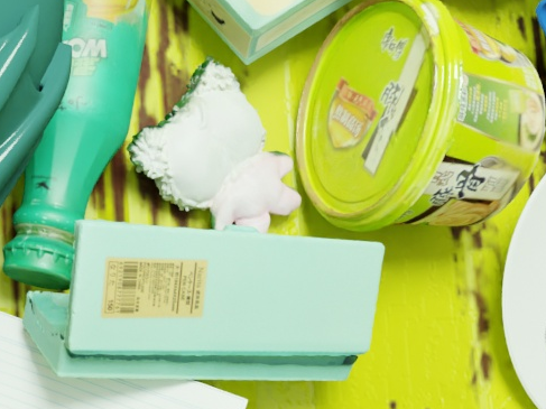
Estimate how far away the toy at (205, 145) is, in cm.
63.6
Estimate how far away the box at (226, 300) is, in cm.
56.5
